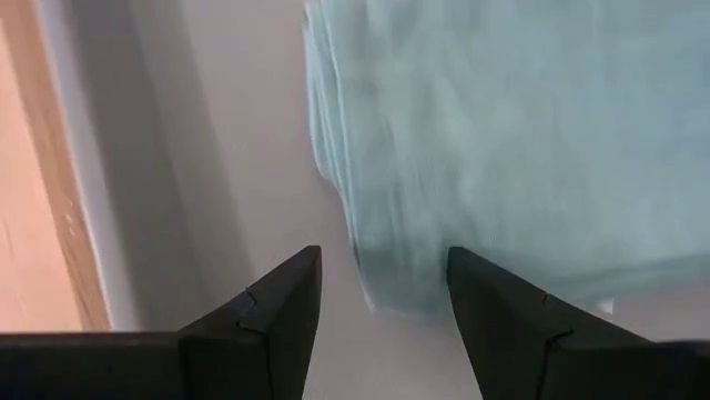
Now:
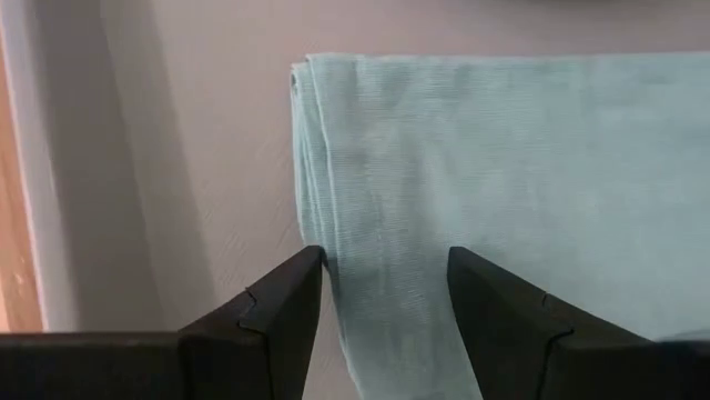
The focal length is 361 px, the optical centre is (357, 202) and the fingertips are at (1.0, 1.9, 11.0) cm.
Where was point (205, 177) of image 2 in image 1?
[229, 128]
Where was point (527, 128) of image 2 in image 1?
[539, 61]
